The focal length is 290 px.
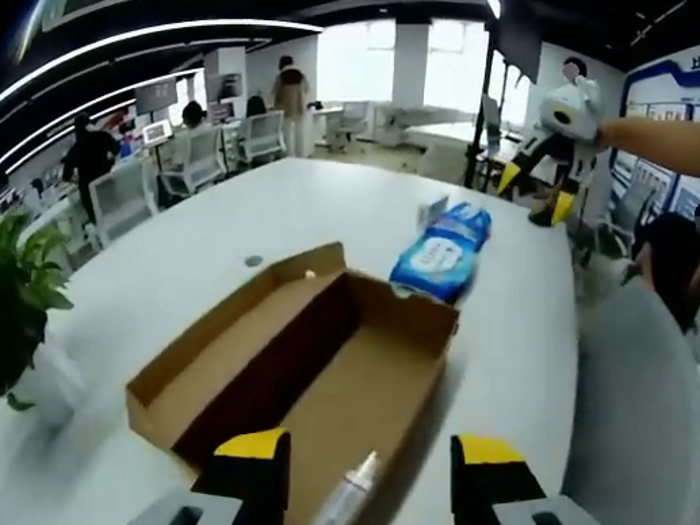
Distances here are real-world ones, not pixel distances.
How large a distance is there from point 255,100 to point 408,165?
7.410ft

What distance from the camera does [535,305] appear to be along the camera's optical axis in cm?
43.2

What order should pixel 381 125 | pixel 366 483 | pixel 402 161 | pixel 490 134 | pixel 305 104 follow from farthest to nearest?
pixel 381 125, pixel 402 161, pixel 305 104, pixel 490 134, pixel 366 483

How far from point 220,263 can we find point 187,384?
1.074ft

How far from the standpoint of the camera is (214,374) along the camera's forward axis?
0.262 m

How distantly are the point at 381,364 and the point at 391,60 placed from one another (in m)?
5.242

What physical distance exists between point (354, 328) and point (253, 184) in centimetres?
77.7

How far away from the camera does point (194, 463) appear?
0.185 m

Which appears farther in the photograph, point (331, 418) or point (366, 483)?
point (331, 418)

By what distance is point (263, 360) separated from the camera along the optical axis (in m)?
0.264

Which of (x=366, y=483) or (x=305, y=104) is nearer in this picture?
(x=366, y=483)

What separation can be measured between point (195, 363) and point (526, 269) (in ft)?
2.032

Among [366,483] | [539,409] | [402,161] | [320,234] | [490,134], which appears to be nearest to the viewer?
[366,483]

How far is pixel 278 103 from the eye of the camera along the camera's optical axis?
10.324ft

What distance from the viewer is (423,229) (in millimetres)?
646

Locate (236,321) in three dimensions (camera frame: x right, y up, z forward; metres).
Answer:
(-0.172, -0.084, 0.399)

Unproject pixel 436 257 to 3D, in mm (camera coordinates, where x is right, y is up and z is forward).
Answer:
(147, 10, 474)

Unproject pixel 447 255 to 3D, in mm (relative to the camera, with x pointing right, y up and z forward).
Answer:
(167, 15, 476)

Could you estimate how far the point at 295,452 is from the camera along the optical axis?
0.815 ft

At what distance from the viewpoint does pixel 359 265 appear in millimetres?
530

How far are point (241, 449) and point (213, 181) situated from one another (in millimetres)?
2919

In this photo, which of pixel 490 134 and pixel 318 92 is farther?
pixel 318 92

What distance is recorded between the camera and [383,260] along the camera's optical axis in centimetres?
54.5
